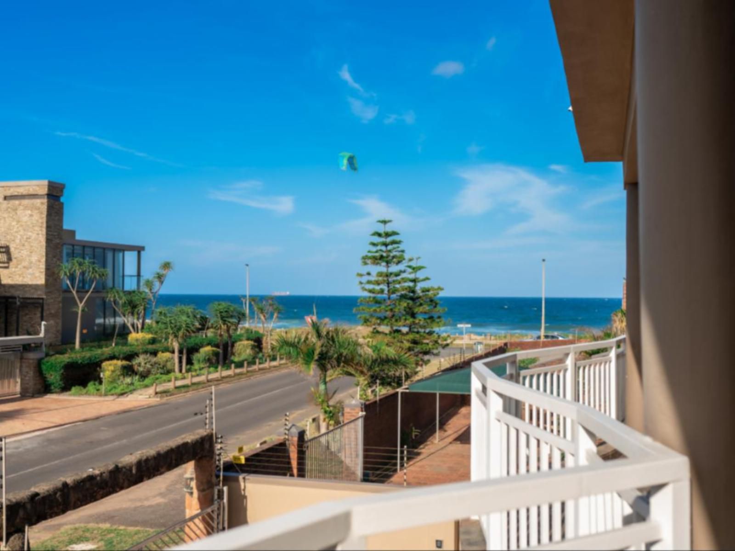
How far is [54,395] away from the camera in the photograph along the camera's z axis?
2300 centimetres

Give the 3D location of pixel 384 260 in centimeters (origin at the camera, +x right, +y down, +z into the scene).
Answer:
(74, -63, 2658)

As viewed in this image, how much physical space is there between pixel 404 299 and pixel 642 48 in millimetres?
24254

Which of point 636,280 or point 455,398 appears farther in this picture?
point 455,398

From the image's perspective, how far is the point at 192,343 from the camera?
98.9 feet

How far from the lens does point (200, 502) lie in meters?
9.59

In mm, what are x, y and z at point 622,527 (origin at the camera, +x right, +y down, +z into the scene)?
(581, 573, 1411)

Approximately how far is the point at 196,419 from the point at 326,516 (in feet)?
60.7

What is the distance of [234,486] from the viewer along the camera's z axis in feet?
33.1

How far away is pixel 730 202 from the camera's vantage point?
164cm

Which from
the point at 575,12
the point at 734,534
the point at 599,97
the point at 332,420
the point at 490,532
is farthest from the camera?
the point at 332,420

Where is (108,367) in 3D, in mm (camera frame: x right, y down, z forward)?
(-10303, 3675, 24688)

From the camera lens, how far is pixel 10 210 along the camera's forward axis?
28.4 m

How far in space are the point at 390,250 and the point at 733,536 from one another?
25.0m

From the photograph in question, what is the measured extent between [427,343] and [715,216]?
2421 centimetres

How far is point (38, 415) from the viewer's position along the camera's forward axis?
63.2ft

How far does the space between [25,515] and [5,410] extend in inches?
621

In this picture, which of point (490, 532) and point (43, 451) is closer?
point (490, 532)

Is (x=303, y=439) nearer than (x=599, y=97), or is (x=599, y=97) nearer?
(x=599, y=97)

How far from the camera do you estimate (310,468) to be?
39.1 ft

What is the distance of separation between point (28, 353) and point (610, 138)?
74.6 feet

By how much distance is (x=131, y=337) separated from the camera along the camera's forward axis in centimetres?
3269

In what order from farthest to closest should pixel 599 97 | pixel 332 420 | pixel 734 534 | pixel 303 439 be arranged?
pixel 332 420 → pixel 303 439 → pixel 599 97 → pixel 734 534
